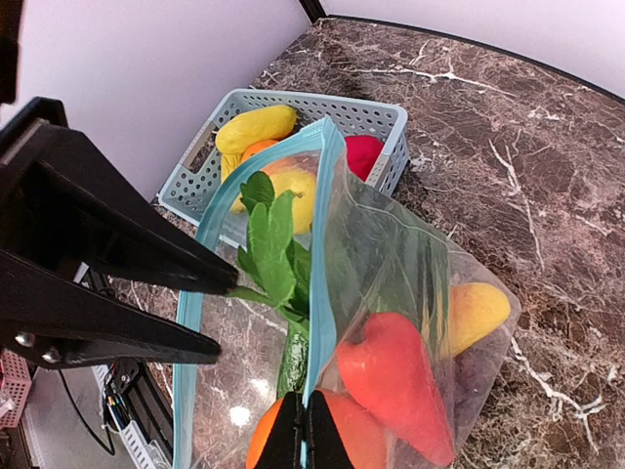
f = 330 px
(1) Seen from the camera, which is farther off, the surface at (x=461, y=263) or the surface at (x=482, y=110)? Return JSON.
Solution: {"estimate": "surface at (x=482, y=110)"}
(2) I'd like the distance from the camera to the surface at (x=482, y=88). I need it in mm. Return JSON.
Solution: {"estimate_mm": 384}
(3) Camera-to-surface at (x=391, y=53) range, in mm? Return JSON.
Solution: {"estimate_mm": 484}
(4) Tell me the distance between the surface at (x=482, y=110) and the surface at (x=391, y=53). I need it in mm. Return JSON.
Solution: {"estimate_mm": 199}
(5) Compare the depth of the surface at (x=295, y=419) and the surface at (x=441, y=34); which is closer to the camera? Return JSON.
Solution: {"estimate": "surface at (x=295, y=419)"}
